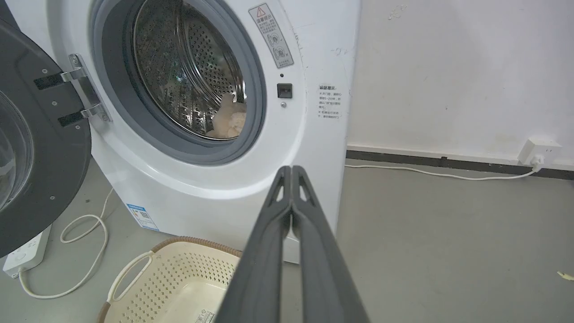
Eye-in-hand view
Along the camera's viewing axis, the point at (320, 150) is 0.346 m out.
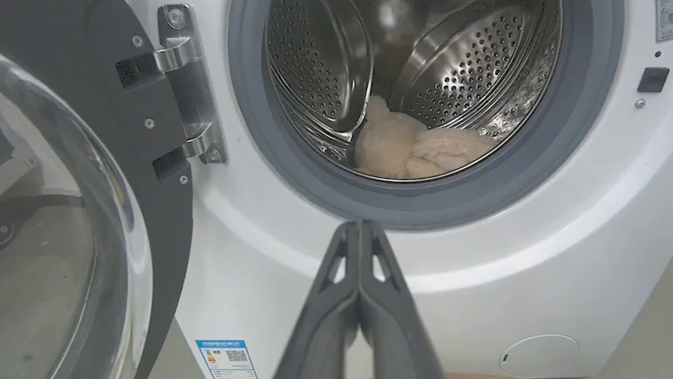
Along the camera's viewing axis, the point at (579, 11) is 0.301 m out.
